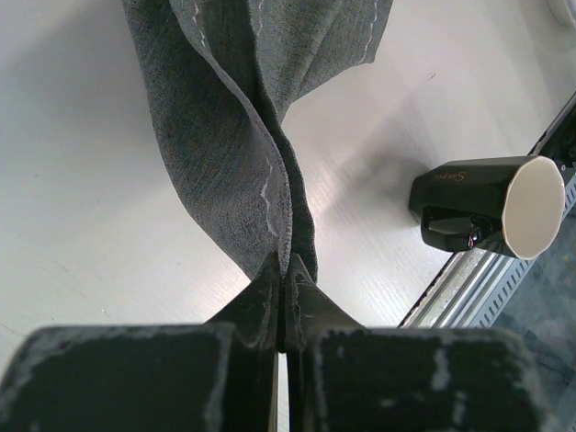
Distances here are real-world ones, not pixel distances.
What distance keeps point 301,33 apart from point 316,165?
10.7cm

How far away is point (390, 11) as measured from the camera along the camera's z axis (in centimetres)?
33.3

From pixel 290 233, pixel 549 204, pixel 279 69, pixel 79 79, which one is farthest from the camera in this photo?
pixel 549 204

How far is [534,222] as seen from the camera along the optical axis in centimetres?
30.1

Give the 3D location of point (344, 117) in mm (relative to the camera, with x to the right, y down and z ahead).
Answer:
(52, -89, 324)

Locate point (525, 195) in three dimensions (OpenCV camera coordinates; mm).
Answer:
(199, -17, 297)

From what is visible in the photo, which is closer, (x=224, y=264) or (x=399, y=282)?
(x=224, y=264)

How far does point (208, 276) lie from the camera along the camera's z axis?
0.931 ft

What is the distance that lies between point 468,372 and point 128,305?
26.8 cm

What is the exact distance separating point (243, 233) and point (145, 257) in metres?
0.121

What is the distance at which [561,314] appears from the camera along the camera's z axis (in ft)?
1.781

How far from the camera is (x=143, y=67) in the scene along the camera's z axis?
24.1 centimetres

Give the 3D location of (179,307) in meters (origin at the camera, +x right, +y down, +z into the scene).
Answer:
(-0.084, 0.071, 0.276)

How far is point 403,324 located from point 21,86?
1.286 ft

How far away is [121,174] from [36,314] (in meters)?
0.108

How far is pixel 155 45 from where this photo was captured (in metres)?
0.239

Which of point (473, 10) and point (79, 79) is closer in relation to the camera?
point (79, 79)

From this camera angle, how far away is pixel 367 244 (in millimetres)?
355

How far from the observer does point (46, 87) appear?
221 millimetres

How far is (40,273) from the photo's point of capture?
0.231 meters

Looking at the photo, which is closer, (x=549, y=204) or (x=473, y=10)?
(x=549, y=204)

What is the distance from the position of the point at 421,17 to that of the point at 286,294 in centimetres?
35.7

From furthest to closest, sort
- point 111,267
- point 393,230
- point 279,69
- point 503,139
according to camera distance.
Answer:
point 503,139 → point 393,230 → point 279,69 → point 111,267
